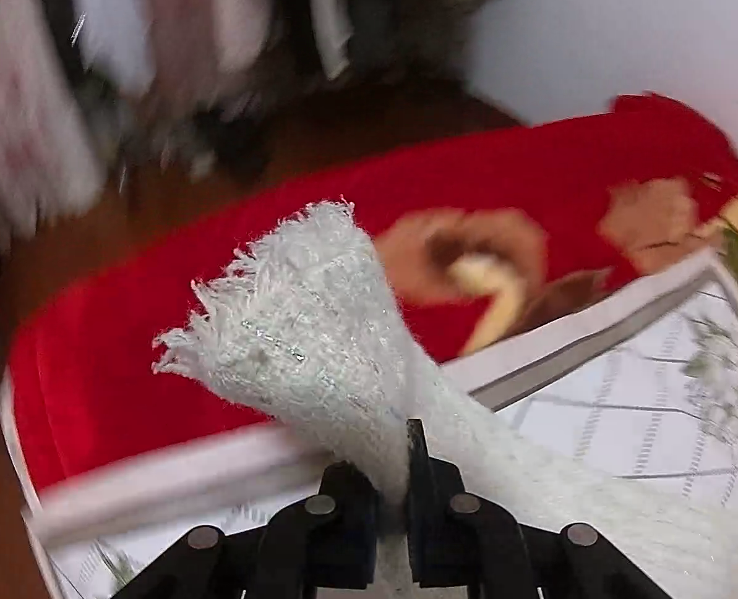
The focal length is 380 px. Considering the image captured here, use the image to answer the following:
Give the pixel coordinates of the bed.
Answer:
[664, 406]

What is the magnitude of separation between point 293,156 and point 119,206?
76.1cm

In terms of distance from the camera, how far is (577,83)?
1048 mm

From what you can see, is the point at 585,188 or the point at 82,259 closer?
the point at 585,188

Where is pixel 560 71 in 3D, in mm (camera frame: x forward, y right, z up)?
(1079, 687, 866)

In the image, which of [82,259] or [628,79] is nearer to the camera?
[628,79]

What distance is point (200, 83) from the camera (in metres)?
1.000

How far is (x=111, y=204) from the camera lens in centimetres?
129.2

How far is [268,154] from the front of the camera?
4.309 ft

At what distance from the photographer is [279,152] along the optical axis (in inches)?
51.98

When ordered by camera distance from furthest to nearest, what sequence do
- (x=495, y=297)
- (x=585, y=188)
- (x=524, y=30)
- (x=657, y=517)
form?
(x=524, y=30), (x=585, y=188), (x=495, y=297), (x=657, y=517)

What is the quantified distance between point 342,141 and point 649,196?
3.681ft

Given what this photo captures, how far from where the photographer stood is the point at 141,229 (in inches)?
46.83

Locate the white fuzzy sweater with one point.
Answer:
(317, 332)

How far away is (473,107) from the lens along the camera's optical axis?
5.177 ft

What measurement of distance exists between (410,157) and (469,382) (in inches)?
15.84

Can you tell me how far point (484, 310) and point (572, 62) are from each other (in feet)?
4.115

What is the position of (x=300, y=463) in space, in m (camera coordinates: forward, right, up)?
(0.238, -0.048, -0.111)

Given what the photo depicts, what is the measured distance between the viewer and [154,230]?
3.878ft
